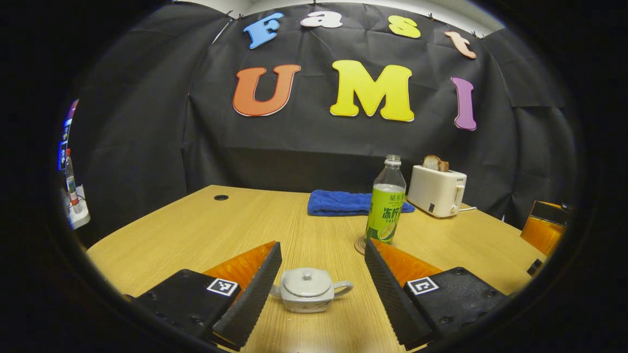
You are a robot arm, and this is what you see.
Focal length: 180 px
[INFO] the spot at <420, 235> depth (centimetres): 35.2
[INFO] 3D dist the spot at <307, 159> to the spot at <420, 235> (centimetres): 50.3
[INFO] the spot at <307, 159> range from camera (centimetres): 67.9
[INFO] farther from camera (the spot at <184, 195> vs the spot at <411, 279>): spot at <184, 195>
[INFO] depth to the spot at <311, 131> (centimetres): 66.6
